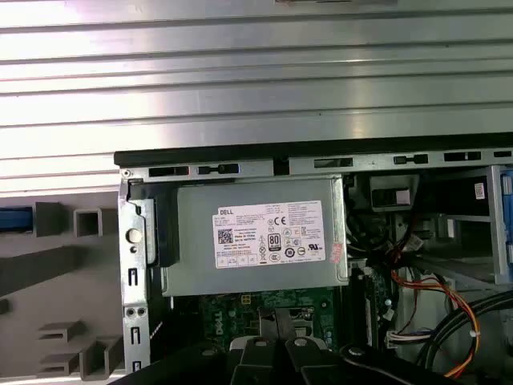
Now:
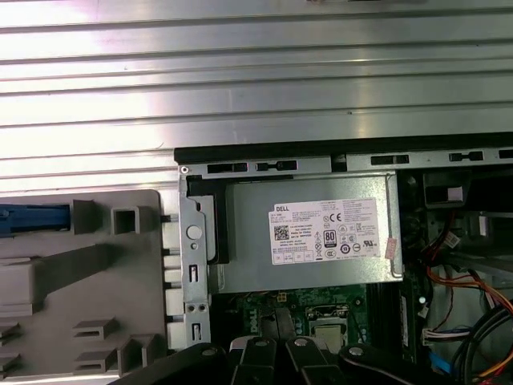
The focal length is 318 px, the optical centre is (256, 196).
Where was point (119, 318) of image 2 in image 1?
[85, 320]
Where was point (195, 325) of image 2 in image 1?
[135, 329]
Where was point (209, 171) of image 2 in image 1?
[151, 174]
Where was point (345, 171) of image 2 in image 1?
[288, 174]
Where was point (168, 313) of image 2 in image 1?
hidden
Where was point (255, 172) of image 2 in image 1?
[196, 175]
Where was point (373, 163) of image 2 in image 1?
[316, 166]
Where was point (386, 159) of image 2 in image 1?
[330, 162]
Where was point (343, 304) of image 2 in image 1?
[309, 306]
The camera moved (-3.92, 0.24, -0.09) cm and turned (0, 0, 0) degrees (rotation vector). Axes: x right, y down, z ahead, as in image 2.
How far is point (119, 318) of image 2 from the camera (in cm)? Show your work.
In image 1: (85, 320)
Lens distortion: small
Without the rotation = (85, 320) rotated by (0, 0, 0) degrees = (85, 320)
Disparity in x = 85 − 119 = -34 px
Pixels from centre = 85 − 256 = -171 px
Depth = (focal length × move right − pixels from centre × move ahead) / disparity = (318 × (-3.92) − (-171) × (-0.09)) / (-34) = (-1246.56 − 15.39) / (-34) = -1261.95 / (-34) = 37.1 cm
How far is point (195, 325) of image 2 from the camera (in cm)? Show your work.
In image 1: (135, 329)
Lens distortion: small
Without the rotation = (135, 329) rotated by (0, 0, 0) degrees = (135, 329)
Disparity in x = 135 − 195 = -60 px
Pixels from centre = 135 − 256 = -121 px
Depth = (focal length × move right − pixels from centre × move ahead) / disparity = (318 × (-3.92) − (-121) × (-0.09)) / (-60) = (-1246.56 − 10.89) / (-60) = -1257.45 / (-60) = 21.0 cm
